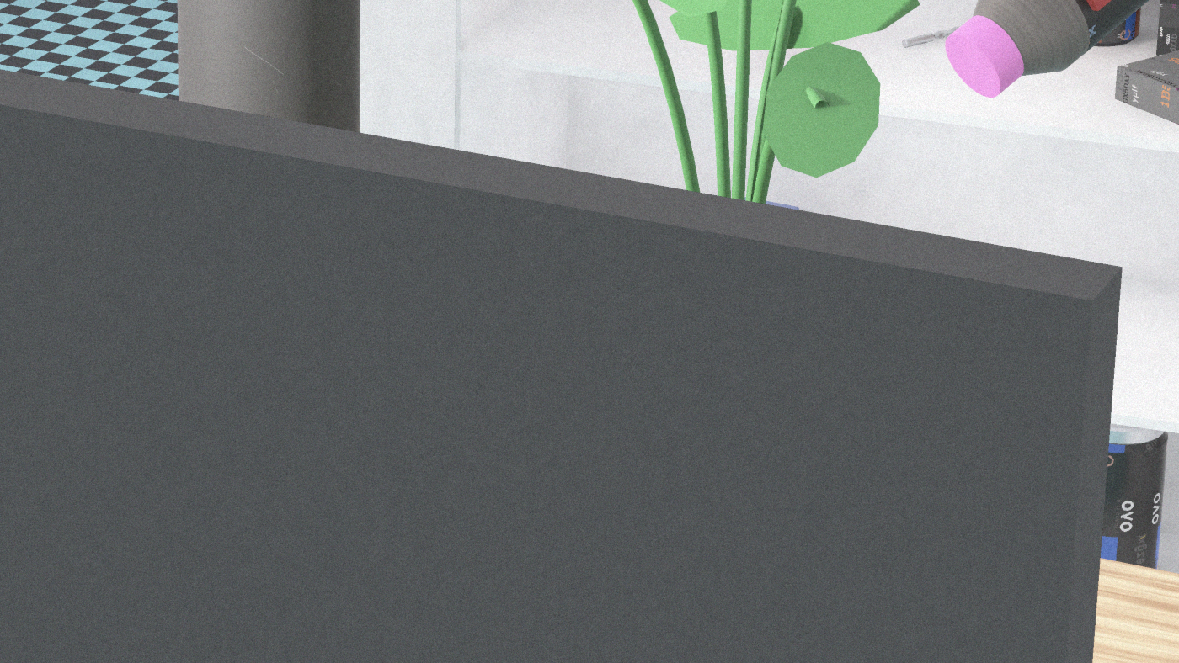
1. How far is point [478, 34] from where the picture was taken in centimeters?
360
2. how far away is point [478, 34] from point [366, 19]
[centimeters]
30
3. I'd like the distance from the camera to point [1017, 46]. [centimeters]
174
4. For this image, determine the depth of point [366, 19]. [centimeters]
331
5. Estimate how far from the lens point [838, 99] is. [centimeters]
121
